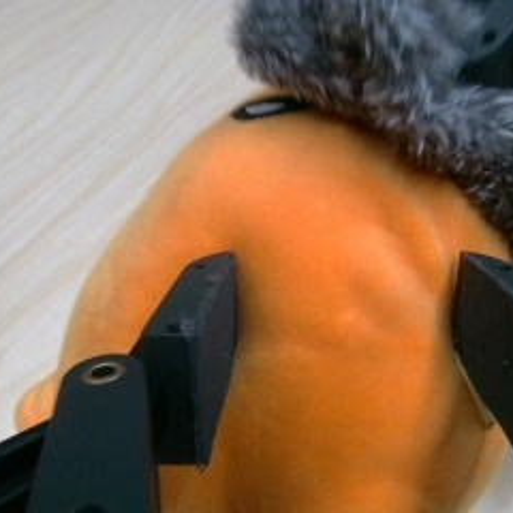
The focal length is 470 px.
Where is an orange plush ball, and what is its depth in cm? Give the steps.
Pixel: (353, 432)
Endpoints: (120, 234), (498, 454)
Span in pixels = √((498 - 120)² + (454 - 234)²) = 437 px
Actual span ≈ 9.7 cm
Depth = focal length · actual span / span in pixels = 470 · 9.7 / 437 = 10.4 cm
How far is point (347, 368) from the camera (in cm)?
10.1
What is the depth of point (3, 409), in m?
0.167
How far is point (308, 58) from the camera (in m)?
0.105
